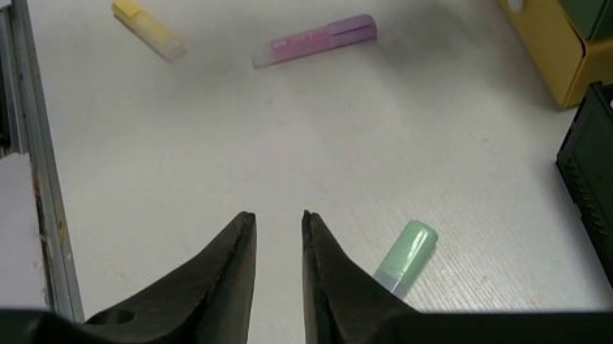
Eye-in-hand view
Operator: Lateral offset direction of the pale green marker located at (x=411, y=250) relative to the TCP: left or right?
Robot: right
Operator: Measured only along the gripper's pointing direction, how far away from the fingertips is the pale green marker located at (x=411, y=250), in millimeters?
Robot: ~98mm
